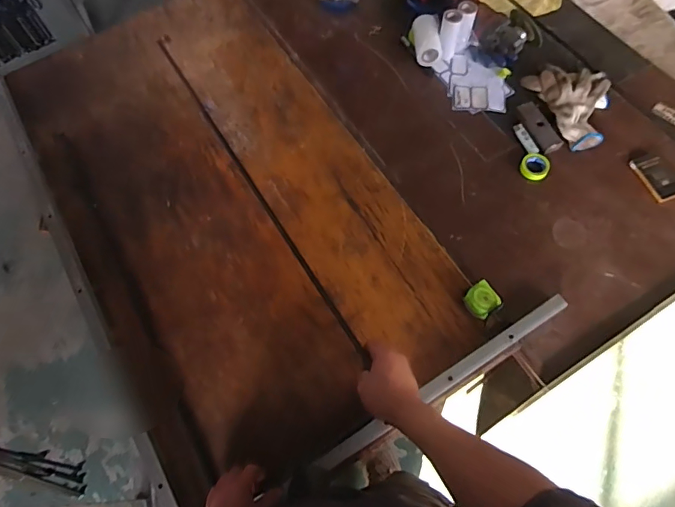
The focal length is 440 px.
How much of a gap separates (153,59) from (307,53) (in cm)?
36.4

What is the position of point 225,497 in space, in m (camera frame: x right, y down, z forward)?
(-0.162, 0.353, 0.644)

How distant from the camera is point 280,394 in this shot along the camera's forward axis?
2.522 feet

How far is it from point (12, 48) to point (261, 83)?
4.161 ft

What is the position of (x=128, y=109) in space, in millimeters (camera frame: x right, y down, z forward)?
(-469, -324, 996)

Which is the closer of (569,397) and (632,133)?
(632,133)

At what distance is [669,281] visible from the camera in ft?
2.61

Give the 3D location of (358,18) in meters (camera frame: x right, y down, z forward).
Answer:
(0.051, -0.578, 1.097)

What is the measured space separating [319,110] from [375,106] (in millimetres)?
124

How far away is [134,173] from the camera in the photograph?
3.067 feet

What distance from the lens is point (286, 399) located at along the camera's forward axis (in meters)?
0.77

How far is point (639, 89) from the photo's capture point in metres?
0.99

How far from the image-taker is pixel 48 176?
3.137ft

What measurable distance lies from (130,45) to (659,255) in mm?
1225

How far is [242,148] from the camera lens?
3.179 feet

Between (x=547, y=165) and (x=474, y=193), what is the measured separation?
16.5 cm

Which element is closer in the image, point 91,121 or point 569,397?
point 91,121

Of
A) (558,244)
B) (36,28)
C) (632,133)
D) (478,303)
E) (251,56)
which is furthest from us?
(36,28)

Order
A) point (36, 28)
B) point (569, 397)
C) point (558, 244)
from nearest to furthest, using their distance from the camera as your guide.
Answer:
1. point (558, 244)
2. point (569, 397)
3. point (36, 28)

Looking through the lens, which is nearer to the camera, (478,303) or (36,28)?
(478,303)

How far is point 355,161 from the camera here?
933mm

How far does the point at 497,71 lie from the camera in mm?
1028

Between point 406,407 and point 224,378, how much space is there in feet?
1.13
